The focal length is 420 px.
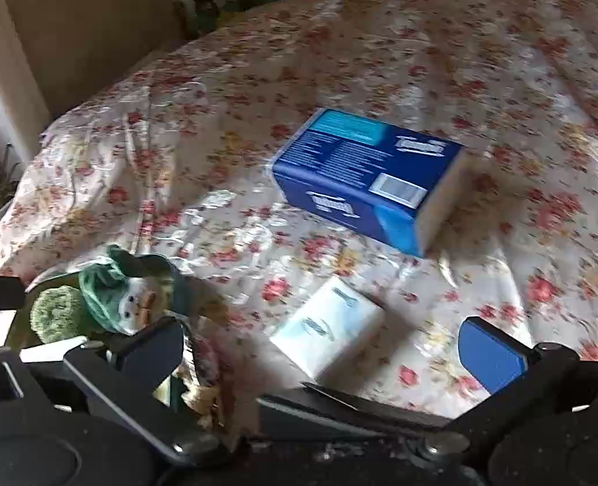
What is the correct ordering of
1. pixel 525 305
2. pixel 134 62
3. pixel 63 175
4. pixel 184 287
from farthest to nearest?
pixel 134 62
pixel 63 175
pixel 184 287
pixel 525 305

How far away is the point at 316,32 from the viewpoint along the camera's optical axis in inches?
22.79

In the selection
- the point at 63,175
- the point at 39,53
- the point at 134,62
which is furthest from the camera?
the point at 134,62

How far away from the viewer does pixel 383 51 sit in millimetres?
574

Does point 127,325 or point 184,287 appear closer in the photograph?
point 127,325

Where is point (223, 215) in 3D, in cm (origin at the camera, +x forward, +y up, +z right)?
(44.1, 2.8, -7.9)

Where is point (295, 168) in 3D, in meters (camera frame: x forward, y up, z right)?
(0.372, 0.065, -0.003)

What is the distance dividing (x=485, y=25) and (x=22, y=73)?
728mm

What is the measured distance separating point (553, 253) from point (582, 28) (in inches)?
17.51

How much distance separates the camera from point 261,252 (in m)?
0.397

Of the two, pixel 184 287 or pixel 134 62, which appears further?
pixel 134 62

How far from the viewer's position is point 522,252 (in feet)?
1.022

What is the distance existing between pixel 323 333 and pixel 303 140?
0.600ft

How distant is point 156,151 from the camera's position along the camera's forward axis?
0.462m

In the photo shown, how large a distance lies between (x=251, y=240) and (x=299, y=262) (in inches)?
2.33

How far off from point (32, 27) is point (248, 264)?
517 mm

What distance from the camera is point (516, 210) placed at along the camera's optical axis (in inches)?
13.42

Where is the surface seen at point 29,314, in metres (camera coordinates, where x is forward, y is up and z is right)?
(0.394, -0.081, -0.293)

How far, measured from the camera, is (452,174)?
328mm

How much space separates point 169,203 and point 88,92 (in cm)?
33.5

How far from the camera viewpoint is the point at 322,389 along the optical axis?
29.1 centimetres

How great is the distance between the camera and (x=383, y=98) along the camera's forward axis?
0.514 metres

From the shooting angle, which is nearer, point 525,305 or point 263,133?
point 525,305
